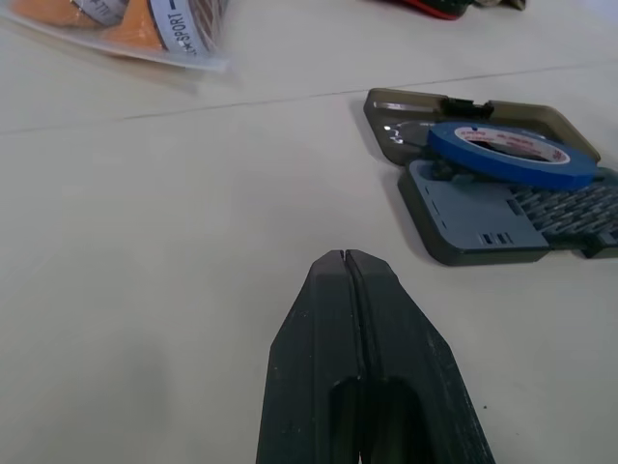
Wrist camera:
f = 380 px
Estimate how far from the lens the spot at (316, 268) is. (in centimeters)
8.1 cm

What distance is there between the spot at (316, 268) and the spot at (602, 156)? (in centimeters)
40.4 cm

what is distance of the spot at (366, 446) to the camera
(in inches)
2.5 in

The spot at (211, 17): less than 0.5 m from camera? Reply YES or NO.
YES

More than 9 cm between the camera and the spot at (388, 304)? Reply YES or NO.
NO

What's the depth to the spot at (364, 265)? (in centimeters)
8.2 cm

